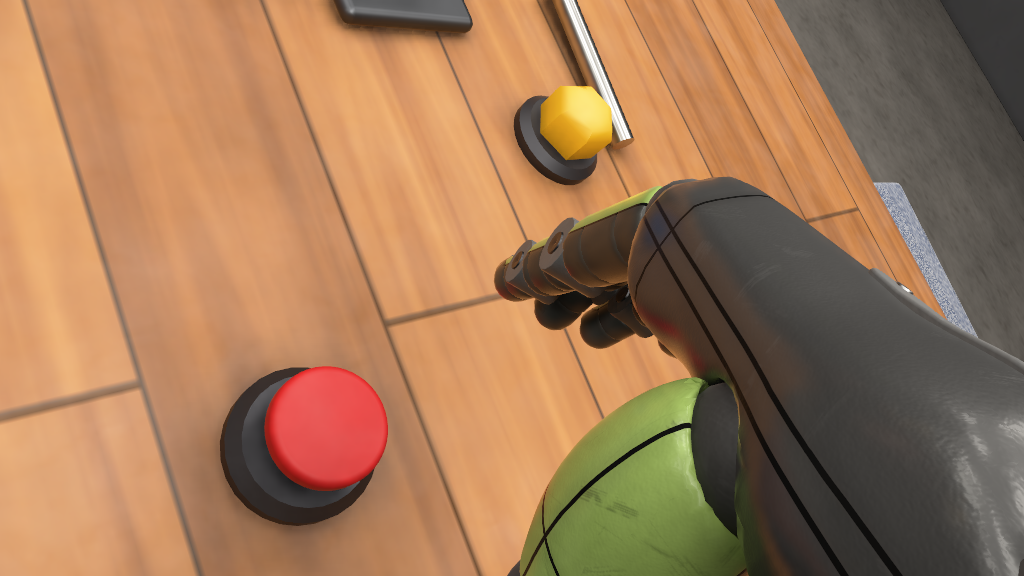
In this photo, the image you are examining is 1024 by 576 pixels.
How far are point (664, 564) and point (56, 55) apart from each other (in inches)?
15.55

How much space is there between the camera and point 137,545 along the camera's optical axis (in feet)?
0.975

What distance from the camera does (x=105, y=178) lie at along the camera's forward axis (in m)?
0.349

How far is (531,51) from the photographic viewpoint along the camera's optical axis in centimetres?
59.0

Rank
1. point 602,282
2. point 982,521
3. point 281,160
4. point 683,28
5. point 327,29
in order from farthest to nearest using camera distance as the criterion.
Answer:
point 683,28 → point 327,29 → point 281,160 → point 602,282 → point 982,521

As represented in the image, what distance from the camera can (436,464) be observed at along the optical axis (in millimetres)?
391

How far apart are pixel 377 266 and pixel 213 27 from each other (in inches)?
6.73

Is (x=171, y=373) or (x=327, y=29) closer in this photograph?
(x=171, y=373)

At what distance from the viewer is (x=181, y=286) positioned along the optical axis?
13.78 inches

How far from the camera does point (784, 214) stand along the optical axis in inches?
4.74

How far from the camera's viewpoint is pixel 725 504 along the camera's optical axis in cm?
9.3

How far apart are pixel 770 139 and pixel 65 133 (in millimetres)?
663

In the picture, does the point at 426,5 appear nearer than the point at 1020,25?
Yes

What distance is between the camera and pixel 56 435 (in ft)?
0.972

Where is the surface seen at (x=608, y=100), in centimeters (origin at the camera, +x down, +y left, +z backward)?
(-15.6, -8.0, -59.3)

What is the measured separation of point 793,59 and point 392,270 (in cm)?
69.5

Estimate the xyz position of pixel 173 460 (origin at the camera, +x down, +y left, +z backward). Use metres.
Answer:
(0.077, 0.151, -0.318)

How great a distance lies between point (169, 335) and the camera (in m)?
0.338

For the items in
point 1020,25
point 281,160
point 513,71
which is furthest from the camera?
point 1020,25

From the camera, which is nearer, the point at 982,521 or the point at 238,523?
the point at 982,521

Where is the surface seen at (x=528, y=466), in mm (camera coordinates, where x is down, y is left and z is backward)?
(106, -10, -425)

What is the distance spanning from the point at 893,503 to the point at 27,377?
0.332m

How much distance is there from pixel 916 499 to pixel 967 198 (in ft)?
13.120
